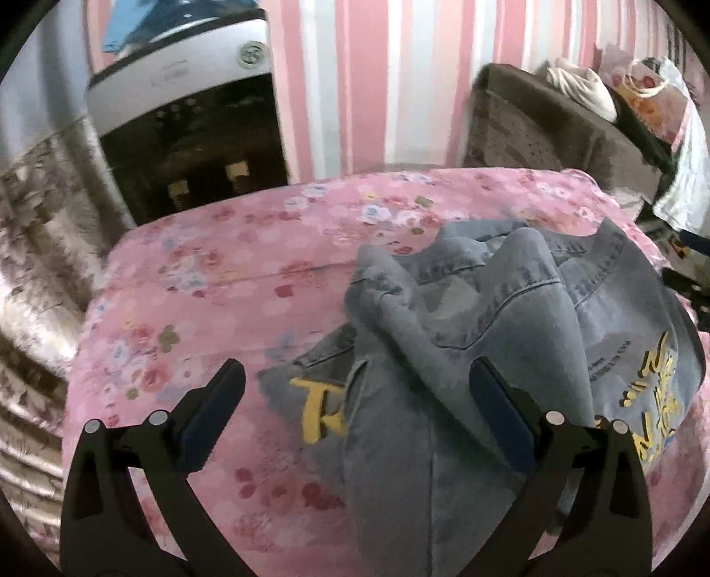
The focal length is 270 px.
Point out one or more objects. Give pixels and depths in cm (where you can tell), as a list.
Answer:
- brown sofa (555,120): 45.1 cm
- grey-blue denim jacket (488,355)
- pink floral bedspread (213,275): 27.1 cm

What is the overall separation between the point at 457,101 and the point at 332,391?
3.096 ft

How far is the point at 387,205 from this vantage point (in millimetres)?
346

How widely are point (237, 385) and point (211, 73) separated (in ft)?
1.486

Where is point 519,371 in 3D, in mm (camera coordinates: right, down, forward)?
(80, 42, 111)

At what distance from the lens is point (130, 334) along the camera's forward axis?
0.220 metres

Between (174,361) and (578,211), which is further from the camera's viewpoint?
(578,211)

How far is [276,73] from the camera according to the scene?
54.9cm

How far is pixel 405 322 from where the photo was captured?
15.0cm

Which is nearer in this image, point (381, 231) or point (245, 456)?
point (245, 456)

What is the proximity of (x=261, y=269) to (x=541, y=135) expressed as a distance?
74.3 centimetres

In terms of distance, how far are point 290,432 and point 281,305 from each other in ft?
0.382

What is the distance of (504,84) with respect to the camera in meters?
0.552

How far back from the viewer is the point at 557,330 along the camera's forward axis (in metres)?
0.102

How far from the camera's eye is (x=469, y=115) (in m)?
0.758

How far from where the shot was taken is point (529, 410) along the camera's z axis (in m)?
0.066

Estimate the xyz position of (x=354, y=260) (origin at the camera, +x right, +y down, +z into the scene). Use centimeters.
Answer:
(0.0, -2.5, 28.1)

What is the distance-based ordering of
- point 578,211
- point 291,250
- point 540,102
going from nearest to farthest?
point 291,250 < point 578,211 < point 540,102
